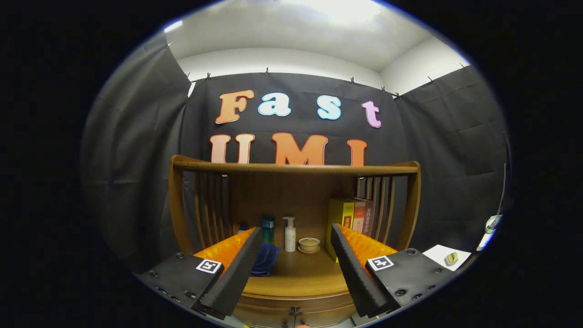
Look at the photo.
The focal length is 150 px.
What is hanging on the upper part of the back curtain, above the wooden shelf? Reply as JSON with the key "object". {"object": "colourful letters"}
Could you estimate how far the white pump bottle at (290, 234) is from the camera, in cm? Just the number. 55.7
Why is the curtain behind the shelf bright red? It isn't red; it's black.
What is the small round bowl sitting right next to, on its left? a white pump bottle
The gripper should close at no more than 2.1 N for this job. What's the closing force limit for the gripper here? 2.1 N
